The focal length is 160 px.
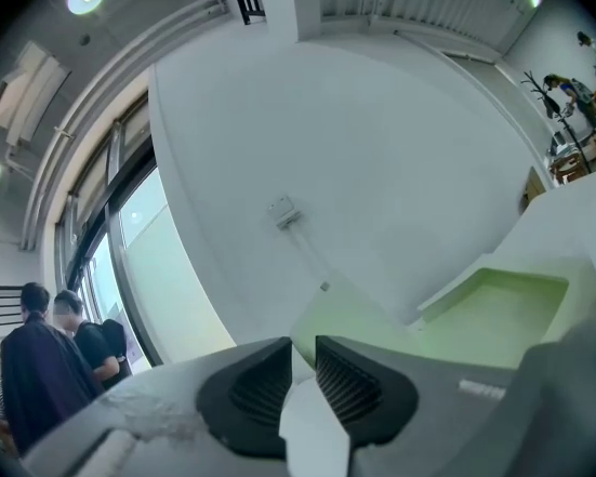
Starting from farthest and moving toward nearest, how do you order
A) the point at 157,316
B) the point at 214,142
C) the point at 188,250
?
the point at 157,316, the point at 214,142, the point at 188,250

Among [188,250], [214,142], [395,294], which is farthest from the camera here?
[214,142]

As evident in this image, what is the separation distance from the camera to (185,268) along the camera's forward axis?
0.883 meters

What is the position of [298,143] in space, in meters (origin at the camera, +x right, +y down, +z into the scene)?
(-0.001, -0.362, 0.579)

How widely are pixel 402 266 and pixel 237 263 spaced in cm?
53.2

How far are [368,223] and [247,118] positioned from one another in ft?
2.229

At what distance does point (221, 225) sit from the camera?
1.815 feet

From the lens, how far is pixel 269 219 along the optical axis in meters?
0.537

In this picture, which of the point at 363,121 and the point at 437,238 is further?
the point at 363,121

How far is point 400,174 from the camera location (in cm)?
50.9

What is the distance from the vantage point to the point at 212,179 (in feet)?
1.952

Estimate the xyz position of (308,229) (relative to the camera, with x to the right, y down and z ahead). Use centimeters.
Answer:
(3.4, -2.8, 51.5)

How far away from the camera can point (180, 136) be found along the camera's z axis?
677 mm

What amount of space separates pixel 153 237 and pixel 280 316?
116.1 centimetres

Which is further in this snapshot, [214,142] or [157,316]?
[157,316]

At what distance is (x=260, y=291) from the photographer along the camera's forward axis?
1.619 ft

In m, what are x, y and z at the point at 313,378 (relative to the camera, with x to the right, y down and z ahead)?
(0.046, 0.435, 0.404)

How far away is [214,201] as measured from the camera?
574 mm

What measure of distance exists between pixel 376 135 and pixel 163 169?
0.938 meters

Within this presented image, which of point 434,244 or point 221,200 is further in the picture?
point 221,200

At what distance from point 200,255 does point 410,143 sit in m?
0.897

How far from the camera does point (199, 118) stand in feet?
2.244

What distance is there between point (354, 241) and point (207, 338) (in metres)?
0.968
